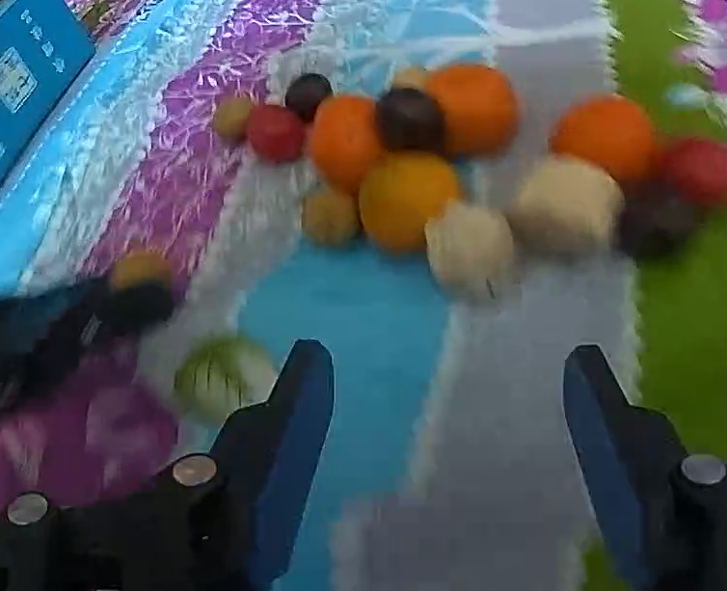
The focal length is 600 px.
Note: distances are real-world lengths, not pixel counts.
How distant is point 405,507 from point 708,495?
10.6cm

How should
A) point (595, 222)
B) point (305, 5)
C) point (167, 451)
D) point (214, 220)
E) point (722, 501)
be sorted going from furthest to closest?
1. point (305, 5)
2. point (214, 220)
3. point (167, 451)
4. point (595, 222)
5. point (722, 501)

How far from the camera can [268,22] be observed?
1.143 feet

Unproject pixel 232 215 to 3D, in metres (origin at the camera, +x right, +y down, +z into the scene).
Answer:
(-0.059, -0.035, 0.261)

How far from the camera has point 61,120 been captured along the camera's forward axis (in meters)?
0.366

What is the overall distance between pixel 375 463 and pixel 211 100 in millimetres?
231

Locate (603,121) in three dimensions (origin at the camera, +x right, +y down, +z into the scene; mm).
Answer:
(79, -56, 178)

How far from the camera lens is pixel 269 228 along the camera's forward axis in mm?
251

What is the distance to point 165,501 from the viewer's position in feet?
0.254

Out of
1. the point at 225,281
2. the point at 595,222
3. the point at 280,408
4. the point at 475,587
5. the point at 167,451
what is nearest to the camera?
the point at 280,408

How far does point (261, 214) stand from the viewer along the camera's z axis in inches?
10.12

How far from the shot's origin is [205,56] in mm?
348

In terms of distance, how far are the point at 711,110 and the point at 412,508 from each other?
0.610ft

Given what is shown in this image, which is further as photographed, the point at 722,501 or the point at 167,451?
the point at 167,451

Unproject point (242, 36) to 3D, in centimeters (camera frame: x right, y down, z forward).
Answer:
(-8.2, -16.2, 34.9)

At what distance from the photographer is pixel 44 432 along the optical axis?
0.723 feet

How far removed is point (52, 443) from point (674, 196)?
251mm

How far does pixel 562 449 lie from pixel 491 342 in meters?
0.043

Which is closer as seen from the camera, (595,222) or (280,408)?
(280,408)

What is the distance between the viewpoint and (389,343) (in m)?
0.197

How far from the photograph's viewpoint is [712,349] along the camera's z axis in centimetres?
15.4

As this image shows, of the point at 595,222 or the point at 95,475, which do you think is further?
the point at 95,475
